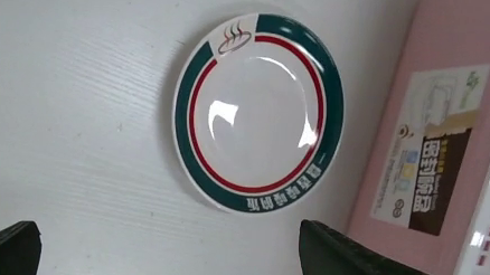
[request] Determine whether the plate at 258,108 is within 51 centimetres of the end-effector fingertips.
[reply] yes
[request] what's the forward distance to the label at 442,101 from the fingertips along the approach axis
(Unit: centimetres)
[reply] 22.3 centimetres along the approach axis.
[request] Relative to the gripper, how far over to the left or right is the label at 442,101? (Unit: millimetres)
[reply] Roughly 242 millimetres right.
